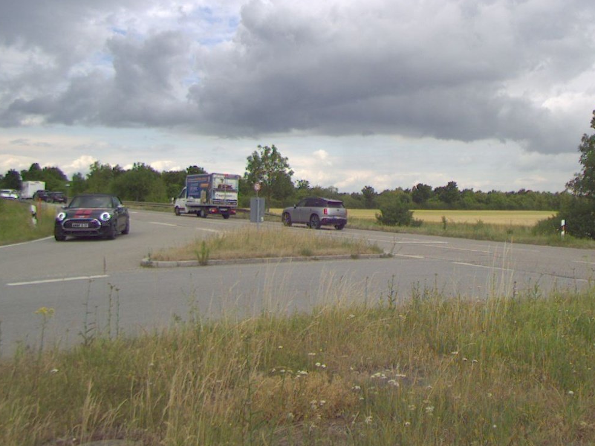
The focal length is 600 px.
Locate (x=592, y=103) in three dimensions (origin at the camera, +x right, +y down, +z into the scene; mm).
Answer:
(15863, -6167, 30182)

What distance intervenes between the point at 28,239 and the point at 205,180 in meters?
25.2

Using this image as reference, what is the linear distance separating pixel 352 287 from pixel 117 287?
3.50 meters

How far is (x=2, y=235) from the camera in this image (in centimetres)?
1888

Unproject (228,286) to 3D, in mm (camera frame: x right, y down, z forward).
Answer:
(-1017, 926, 9319)

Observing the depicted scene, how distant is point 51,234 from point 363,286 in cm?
1430

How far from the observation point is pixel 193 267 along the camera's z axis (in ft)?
37.8

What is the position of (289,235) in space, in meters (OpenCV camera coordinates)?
(-0.16, 0.30, 15.06)

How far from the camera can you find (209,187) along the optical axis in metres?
42.5

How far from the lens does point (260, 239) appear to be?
14724 millimetres

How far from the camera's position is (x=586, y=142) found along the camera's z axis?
99.2 feet

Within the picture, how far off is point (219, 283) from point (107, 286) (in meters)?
1.64

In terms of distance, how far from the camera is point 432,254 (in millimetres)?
14640

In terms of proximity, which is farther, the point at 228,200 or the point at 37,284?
the point at 228,200

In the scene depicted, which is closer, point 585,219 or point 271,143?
point 585,219

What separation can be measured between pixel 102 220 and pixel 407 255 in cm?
1058

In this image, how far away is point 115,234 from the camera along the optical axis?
19.5 meters

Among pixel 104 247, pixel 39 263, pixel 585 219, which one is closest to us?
pixel 39 263

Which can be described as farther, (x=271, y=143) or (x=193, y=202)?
(x=271, y=143)

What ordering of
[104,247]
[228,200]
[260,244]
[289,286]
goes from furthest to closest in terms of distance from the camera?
[228,200], [104,247], [260,244], [289,286]

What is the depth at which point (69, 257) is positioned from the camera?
13.4 meters

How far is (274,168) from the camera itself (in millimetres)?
55345

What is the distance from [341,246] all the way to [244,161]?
4350 cm
